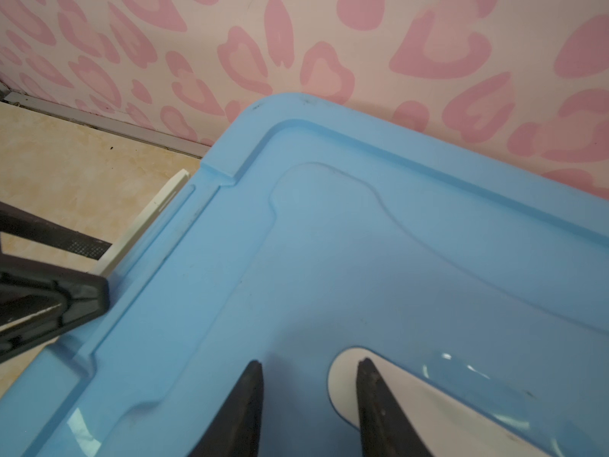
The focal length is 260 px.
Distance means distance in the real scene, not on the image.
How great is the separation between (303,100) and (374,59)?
0.374ft

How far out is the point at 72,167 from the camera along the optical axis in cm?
38.4

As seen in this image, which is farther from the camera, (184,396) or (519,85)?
(519,85)

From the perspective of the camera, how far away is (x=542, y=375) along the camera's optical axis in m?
0.092

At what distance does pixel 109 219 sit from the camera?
0.343 metres

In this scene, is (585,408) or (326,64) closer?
(585,408)

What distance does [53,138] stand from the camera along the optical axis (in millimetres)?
412

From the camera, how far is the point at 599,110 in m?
0.192

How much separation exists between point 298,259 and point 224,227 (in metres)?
0.040

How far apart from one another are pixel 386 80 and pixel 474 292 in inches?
7.79

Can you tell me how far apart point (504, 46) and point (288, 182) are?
0.622ft

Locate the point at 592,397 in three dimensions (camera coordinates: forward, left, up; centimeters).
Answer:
(8.9, -10.2, -5.6)

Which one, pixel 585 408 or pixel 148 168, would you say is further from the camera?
pixel 148 168

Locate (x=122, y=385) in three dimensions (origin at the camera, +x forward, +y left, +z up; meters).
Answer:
(0.099, 0.070, -0.056)

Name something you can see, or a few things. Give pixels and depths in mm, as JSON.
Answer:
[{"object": "white handle", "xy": [412, 395], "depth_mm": 92}]

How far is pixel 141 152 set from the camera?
15.33 inches

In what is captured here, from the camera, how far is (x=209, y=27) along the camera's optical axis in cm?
25.3

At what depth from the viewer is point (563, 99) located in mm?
195
